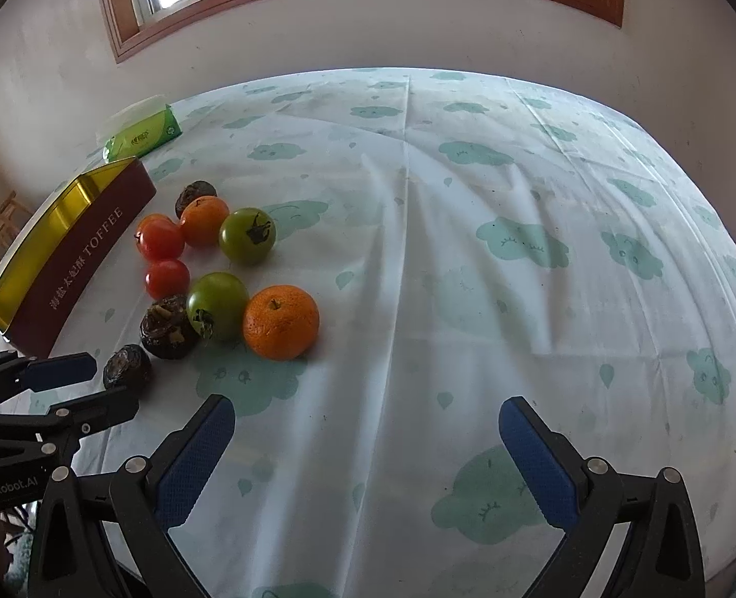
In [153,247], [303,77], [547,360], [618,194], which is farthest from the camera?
[303,77]

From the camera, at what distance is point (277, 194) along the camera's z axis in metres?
0.245

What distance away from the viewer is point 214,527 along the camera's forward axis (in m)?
0.105

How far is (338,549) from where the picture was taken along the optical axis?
0.100m

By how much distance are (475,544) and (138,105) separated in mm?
627

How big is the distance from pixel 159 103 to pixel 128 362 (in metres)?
0.448

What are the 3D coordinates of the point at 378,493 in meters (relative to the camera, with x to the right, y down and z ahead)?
(0.005, 0.082, 0.115)

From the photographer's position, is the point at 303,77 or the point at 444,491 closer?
the point at 444,491

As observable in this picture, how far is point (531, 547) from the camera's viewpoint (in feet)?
0.296

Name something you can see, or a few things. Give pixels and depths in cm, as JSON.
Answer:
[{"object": "orange", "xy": [281, 322], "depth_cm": 13.9}]

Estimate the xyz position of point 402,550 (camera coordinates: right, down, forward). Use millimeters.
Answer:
(15, 103, 98)

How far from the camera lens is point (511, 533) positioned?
0.096 m

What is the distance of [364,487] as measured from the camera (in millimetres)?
117

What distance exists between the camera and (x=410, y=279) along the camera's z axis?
18.0cm

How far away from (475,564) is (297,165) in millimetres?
317

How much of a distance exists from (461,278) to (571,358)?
79 millimetres

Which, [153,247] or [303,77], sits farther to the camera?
[303,77]

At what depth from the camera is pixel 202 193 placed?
0.226m
